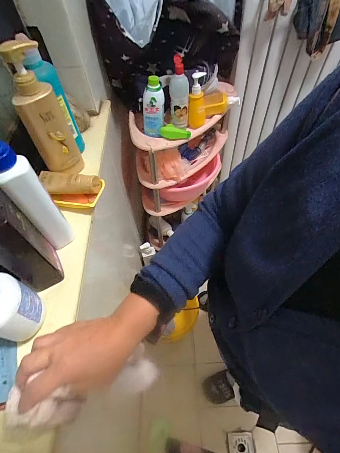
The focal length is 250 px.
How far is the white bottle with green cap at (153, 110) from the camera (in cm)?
77.7
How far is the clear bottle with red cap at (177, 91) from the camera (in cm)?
79.7
